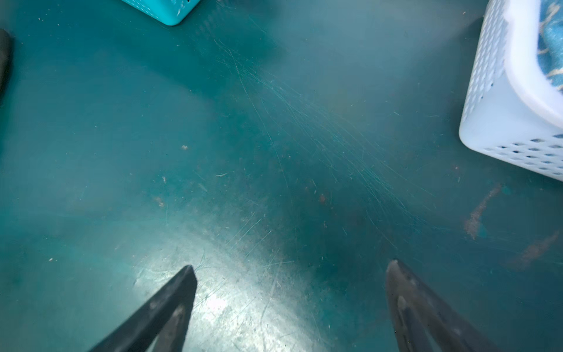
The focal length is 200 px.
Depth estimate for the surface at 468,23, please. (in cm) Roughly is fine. 24 cm
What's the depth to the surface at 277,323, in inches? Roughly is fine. 7 in
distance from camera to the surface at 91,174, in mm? 228 mm
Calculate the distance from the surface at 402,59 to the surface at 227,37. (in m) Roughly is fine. 0.23 m
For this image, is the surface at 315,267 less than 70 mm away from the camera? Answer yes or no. No
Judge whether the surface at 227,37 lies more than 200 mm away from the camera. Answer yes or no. Yes
